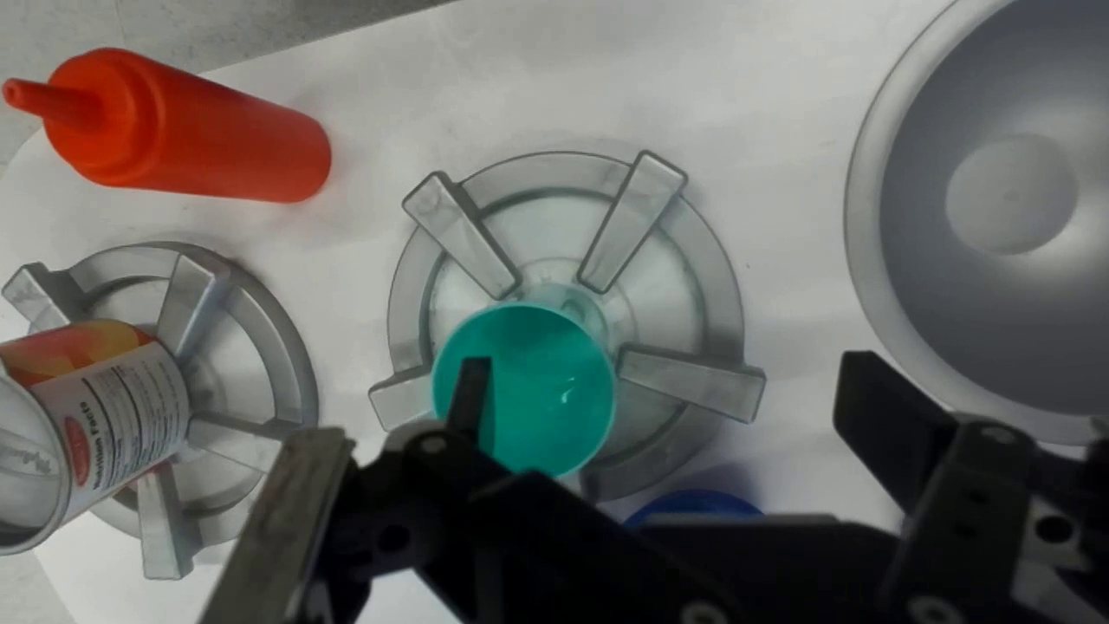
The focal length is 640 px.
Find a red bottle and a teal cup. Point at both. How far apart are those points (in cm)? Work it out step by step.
Red bottle: at (209, 133), depth ~ 17.8 cm
Teal cup: at (554, 382), depth ~ 21.4 cm
Gap in the image plane ~ 12.2 cm
Depth gap = 21.4 - 17.8 = 3.6 cm
Straight-line distance = sqrt(gap in the image plane**2 + depth gap**2) = sqrt(12.2**2 + 3.6**2) = 12.7 cm
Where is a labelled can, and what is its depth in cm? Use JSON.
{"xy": [113, 416], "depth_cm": 21.2}
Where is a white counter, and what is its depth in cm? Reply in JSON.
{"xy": [793, 261], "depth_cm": 22.9}
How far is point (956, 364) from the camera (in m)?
0.218
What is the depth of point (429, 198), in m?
0.215
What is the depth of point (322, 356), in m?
0.261
